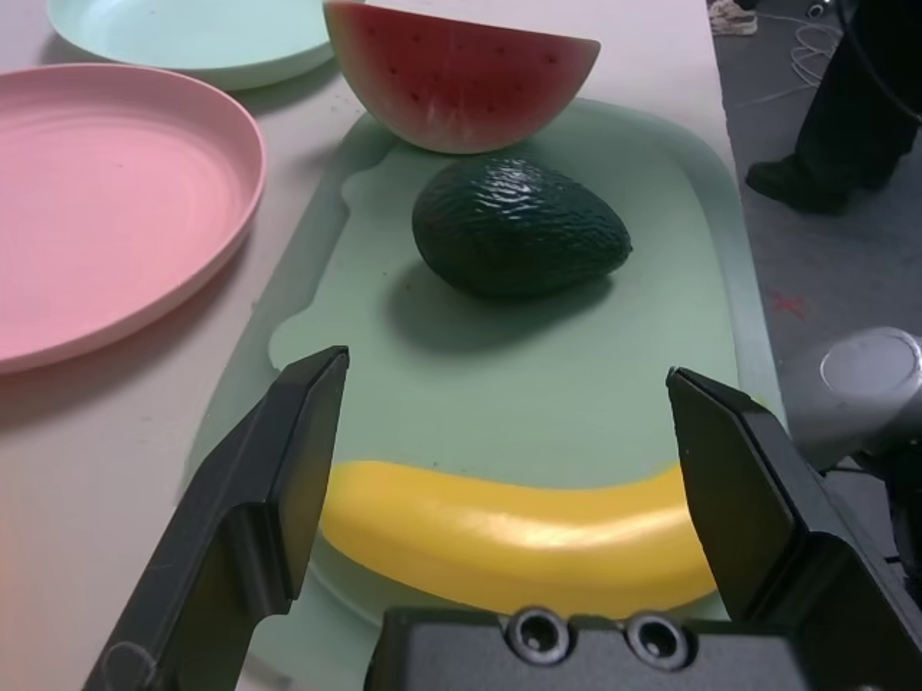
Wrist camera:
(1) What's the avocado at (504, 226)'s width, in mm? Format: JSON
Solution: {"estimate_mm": 56}
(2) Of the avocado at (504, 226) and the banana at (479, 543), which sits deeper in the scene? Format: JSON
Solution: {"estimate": "avocado"}
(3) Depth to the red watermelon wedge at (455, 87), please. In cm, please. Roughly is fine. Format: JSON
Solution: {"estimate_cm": 29}
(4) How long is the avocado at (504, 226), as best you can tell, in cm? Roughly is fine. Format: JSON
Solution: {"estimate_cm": 9}
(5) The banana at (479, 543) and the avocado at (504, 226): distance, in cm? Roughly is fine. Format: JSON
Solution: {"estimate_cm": 12}
